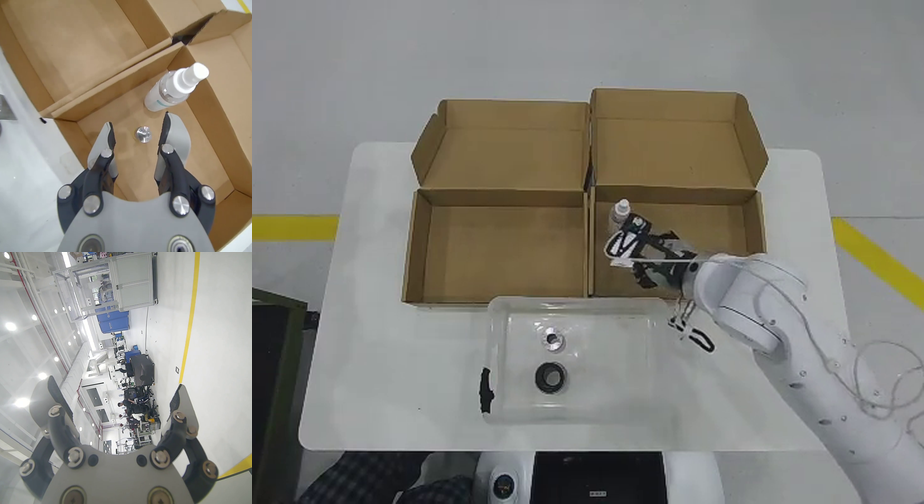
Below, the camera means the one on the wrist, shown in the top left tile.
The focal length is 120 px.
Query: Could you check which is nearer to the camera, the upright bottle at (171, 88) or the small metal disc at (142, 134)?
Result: the upright bottle
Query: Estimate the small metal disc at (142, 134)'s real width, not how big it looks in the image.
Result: 2.6 centimeters
